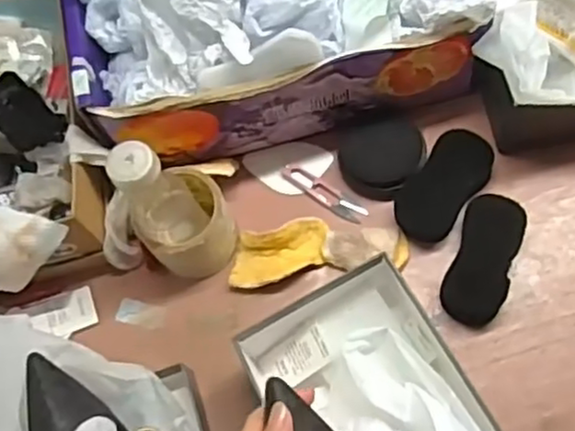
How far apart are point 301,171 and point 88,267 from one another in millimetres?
240

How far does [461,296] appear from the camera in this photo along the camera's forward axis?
65.6 cm

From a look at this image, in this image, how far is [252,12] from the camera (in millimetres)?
625

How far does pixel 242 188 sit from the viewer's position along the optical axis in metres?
0.750

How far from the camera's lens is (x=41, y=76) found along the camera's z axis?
785 millimetres

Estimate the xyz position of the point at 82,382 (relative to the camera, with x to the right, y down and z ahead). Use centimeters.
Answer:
(-17.9, 14.8, 62.3)

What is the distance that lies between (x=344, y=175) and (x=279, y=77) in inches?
5.56

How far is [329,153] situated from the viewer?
0.750 m

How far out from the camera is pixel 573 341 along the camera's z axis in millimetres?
635

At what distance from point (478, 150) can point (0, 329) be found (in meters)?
0.485

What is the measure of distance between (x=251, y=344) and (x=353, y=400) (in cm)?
12.3

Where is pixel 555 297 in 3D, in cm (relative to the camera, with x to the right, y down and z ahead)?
(26.8, 8.2, 65.6)

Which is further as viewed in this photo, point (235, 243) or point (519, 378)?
point (235, 243)

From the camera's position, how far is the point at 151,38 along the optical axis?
0.646 m

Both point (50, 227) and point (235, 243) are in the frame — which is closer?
point (50, 227)

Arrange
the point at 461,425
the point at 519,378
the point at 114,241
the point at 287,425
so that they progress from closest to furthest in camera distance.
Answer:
the point at 287,425, the point at 461,425, the point at 519,378, the point at 114,241

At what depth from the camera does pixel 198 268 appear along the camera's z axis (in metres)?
0.698

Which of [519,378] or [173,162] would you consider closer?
[519,378]

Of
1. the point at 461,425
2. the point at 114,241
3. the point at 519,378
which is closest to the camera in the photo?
the point at 461,425

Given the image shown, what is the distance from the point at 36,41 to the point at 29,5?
0.041m

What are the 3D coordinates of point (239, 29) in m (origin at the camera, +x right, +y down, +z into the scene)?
(-0.043, -0.172, 0.631)

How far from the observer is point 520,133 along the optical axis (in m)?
0.726

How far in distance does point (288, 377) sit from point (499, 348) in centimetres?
20.4
